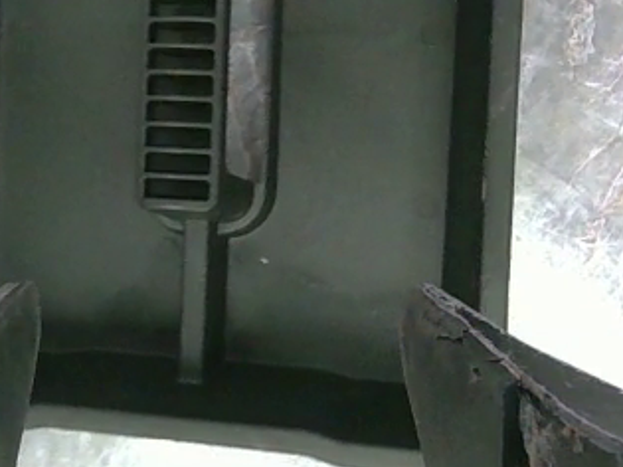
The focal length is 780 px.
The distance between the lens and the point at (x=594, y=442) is 3.2 inches.
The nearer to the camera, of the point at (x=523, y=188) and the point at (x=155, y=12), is the point at (x=155, y=12).
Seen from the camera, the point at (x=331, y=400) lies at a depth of 10.6 inches.
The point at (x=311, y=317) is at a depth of 11.3 inches.
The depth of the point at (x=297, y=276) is 11.3 inches.
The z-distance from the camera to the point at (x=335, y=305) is 11.3 inches.
